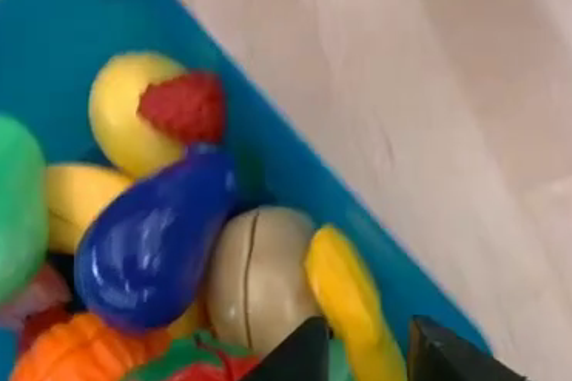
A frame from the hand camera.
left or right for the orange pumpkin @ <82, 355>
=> left
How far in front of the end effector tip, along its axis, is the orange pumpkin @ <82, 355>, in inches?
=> approximately 0.7 in
